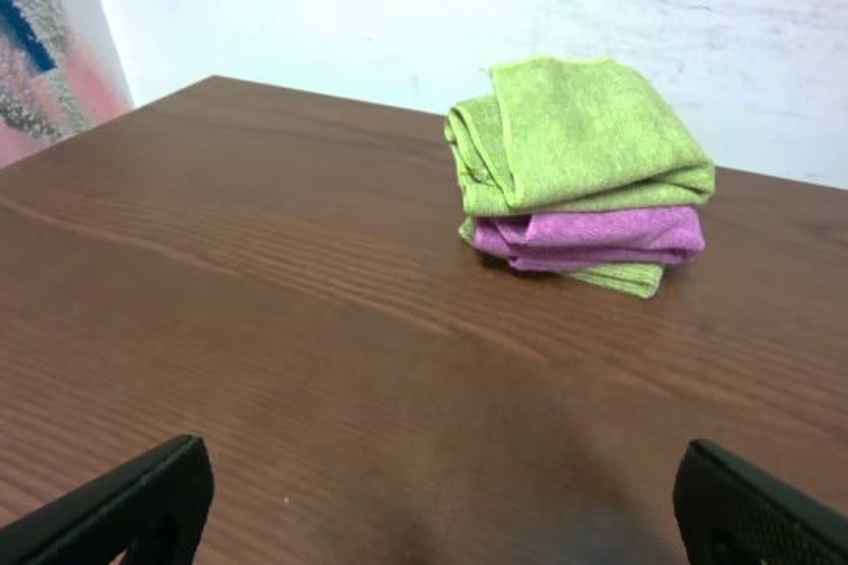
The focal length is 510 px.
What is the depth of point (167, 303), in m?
0.34
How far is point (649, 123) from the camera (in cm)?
32.8
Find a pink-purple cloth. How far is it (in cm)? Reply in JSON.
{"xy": [551, 240], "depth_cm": 32.1}
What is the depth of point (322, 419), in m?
0.28
